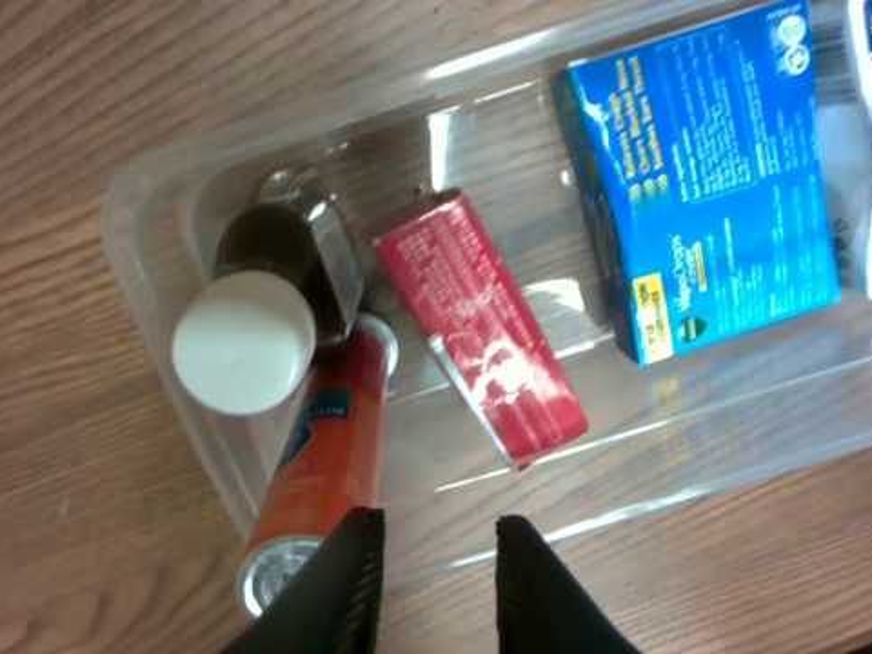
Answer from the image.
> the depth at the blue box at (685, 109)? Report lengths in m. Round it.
about 0.20 meters
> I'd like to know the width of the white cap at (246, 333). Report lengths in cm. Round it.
about 3 centimeters
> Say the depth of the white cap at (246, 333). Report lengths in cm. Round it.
about 13 centimeters
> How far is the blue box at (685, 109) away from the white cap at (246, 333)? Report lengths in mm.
about 162 millimeters
